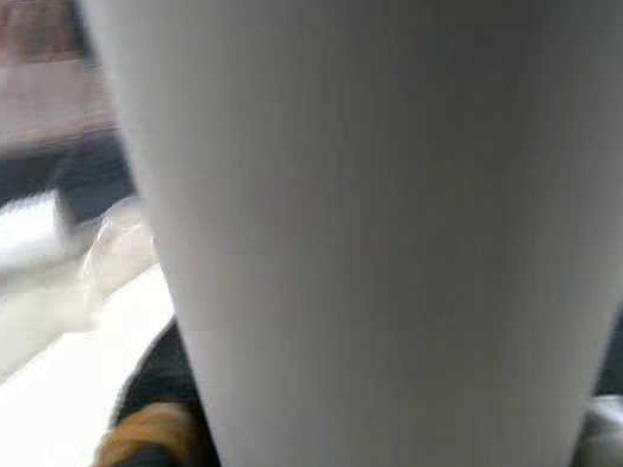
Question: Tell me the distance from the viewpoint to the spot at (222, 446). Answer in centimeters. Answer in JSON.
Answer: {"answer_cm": 6}

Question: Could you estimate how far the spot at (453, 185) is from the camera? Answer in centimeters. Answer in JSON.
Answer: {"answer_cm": 4}

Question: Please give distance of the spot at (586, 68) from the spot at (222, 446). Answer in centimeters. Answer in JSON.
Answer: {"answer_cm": 6}

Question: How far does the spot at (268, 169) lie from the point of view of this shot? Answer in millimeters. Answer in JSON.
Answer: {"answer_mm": 44}

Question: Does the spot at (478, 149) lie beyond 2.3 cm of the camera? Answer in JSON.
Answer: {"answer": true}

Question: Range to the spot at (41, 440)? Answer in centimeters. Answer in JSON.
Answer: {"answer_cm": 24}

